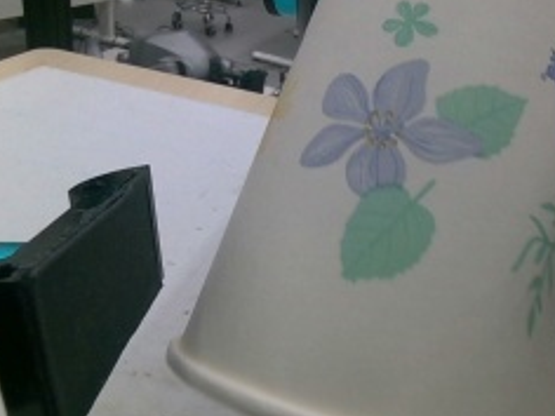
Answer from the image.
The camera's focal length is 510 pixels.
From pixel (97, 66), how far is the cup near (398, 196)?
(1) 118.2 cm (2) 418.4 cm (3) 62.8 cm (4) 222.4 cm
(3)
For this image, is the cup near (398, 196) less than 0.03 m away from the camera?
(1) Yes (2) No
(2)
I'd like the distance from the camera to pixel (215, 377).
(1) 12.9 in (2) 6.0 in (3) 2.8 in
(3)
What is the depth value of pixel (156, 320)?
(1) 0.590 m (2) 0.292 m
(2)
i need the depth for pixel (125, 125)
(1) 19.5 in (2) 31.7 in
(1)
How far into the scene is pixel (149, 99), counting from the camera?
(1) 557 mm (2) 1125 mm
(1)
